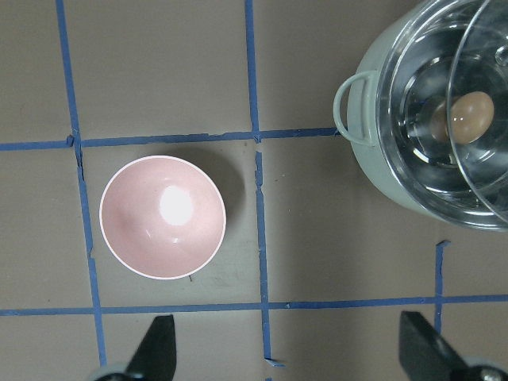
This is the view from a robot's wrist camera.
(1) Quick one: is the pink bowl under 33 centimetres wide? Yes or no?
Solution: yes
